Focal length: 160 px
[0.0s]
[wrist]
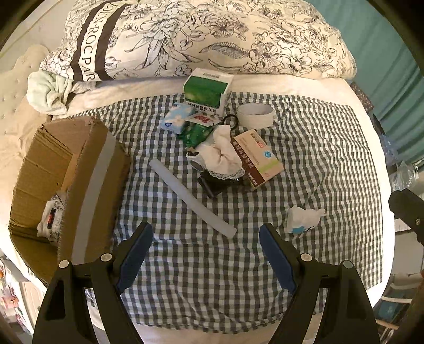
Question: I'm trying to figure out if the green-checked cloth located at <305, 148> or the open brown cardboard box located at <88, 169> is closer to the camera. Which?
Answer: The open brown cardboard box.

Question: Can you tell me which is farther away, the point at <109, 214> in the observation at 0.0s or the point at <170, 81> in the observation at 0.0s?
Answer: The point at <170, 81> in the observation at 0.0s.

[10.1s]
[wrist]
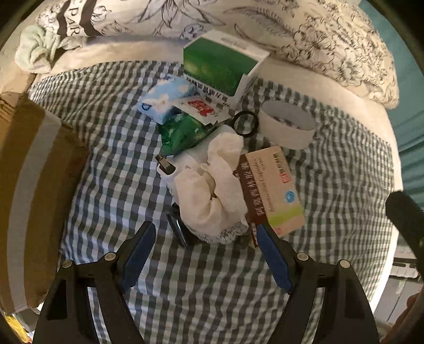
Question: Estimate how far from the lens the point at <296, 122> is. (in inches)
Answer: About 8.2 inches.

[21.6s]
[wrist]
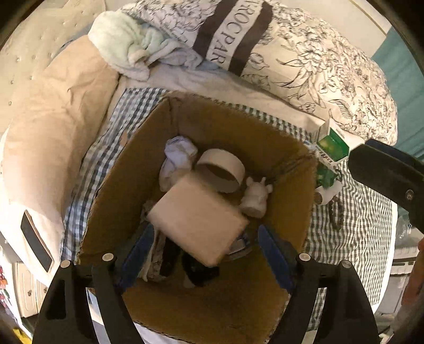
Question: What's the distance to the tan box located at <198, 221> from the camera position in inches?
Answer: About 7.8 inches.

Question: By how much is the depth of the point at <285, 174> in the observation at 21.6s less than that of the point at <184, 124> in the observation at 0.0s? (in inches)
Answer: 2.6 inches.

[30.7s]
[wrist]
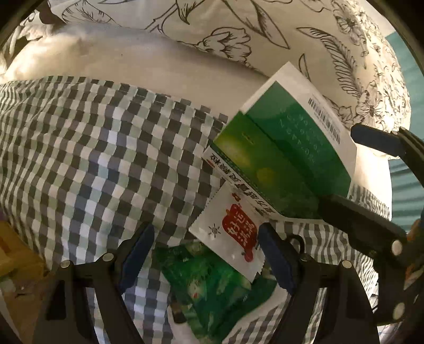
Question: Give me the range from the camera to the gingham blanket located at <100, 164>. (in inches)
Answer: About 3.8 inches.

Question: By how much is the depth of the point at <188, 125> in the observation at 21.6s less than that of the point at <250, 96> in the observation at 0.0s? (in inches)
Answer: 4.2 inches.

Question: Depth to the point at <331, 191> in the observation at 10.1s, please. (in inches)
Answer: About 7.6 inches.

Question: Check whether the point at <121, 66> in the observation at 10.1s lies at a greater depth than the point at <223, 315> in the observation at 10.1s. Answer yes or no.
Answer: Yes.

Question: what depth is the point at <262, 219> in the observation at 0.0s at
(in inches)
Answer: About 10.5 inches.

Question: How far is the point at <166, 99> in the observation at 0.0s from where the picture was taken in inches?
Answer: About 14.1 inches.

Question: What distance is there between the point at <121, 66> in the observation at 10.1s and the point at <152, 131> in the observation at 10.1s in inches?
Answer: About 7.0 inches.

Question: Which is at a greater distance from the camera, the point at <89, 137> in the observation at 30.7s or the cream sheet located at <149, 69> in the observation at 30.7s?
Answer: The cream sheet located at <149, 69> in the observation at 30.7s.

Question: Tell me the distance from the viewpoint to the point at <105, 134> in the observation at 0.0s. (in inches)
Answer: About 8.5 inches.

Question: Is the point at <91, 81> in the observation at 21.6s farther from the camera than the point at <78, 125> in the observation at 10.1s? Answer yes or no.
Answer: Yes.

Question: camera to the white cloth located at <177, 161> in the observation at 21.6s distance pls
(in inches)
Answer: About 10.3 inches.

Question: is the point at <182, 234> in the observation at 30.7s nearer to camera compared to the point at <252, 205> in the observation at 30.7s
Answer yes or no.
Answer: Yes.

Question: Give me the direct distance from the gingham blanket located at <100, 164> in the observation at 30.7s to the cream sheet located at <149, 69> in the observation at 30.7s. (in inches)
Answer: About 3.8 inches.

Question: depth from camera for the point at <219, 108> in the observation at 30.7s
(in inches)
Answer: About 5.3 inches.

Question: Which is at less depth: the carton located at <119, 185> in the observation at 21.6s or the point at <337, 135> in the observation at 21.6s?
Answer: The carton located at <119, 185> in the observation at 21.6s.

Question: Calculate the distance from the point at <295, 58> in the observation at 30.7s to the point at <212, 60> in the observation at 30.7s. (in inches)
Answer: About 3.4 inches.

